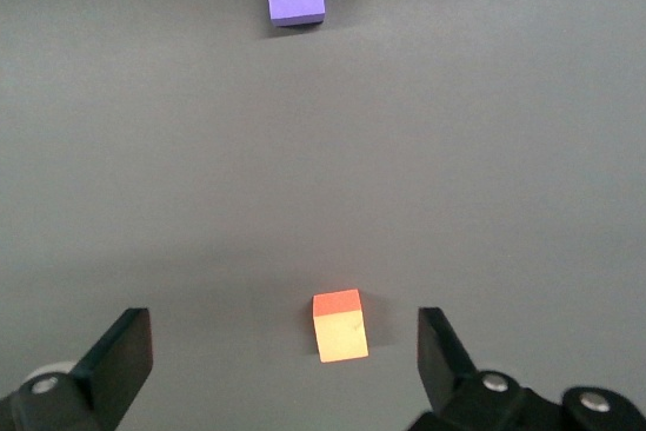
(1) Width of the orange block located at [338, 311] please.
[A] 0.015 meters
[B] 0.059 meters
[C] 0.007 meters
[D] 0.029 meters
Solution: [B]
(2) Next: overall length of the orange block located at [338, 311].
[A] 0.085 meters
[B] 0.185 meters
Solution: [A]
